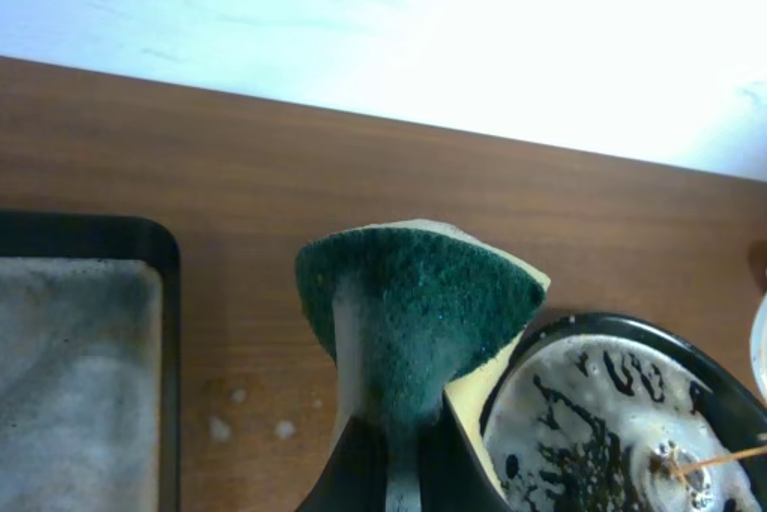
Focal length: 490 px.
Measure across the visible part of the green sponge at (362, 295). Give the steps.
Real size: about 3.8 cm
Endpoints: (304, 249), (461, 375)
Size in the image = sqrt((461 - 304)^2 + (375 - 249)^2) = 201 px
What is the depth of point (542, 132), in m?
0.574
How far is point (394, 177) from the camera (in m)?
0.446
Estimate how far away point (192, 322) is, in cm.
29.6
